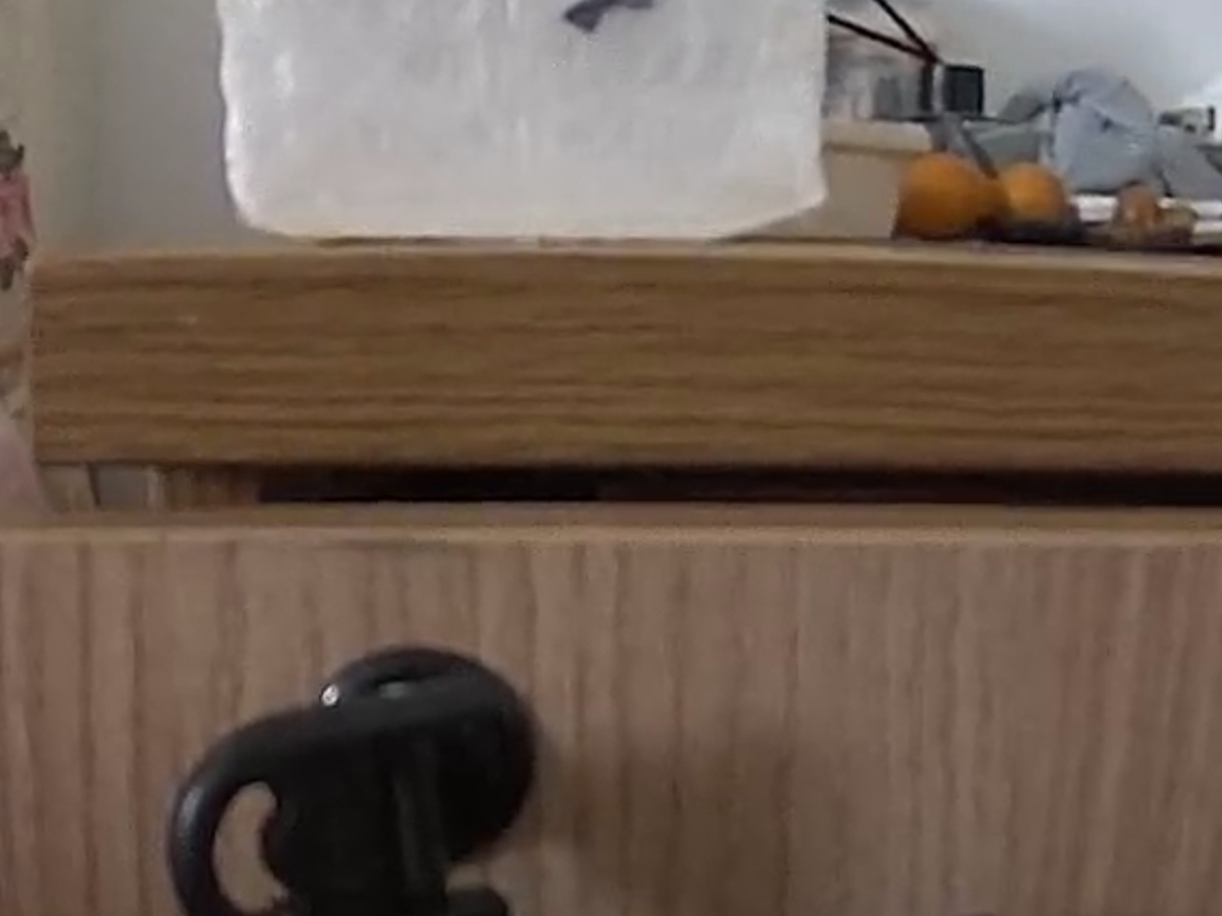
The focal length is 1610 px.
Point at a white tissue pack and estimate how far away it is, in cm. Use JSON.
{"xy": [504, 48], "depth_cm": 22.0}
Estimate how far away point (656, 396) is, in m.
0.182
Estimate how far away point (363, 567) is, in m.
0.151
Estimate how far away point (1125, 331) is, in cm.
18.4
